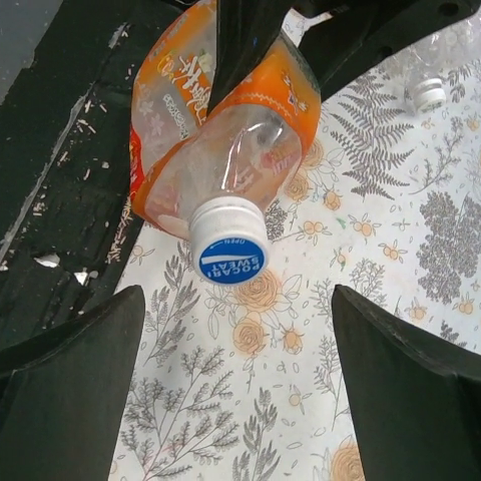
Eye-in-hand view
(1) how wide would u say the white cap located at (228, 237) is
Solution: 2.7 centimeters
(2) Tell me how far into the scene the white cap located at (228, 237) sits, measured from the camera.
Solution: 13.9 centimeters
